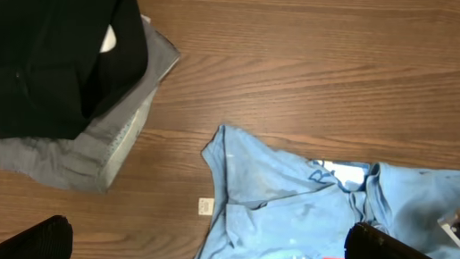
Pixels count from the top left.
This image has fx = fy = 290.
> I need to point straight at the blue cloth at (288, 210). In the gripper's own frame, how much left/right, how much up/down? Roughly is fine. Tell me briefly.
Shift 11 centimeters right and 22 centimeters down.
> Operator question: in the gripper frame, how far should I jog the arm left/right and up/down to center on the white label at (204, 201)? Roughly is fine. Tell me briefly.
You'd move 1 centimeter to the left and 22 centimeters down.
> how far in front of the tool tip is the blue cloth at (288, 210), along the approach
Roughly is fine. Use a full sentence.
The approach-axis offset between the TCP and the blue cloth is 26 centimeters.
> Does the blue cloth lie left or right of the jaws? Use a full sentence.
To grasp the blue cloth, the jaws have to slide right.
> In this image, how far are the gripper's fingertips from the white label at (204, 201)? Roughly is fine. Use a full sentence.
The white label at (204, 201) is located 36 centimeters from the end effector's fingertips.
